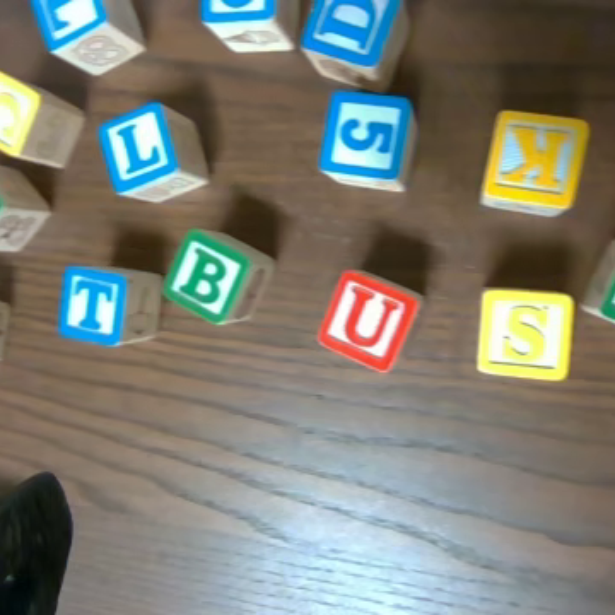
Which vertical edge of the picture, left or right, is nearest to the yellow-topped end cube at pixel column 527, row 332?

Right

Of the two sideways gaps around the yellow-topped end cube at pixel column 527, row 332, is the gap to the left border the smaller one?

No

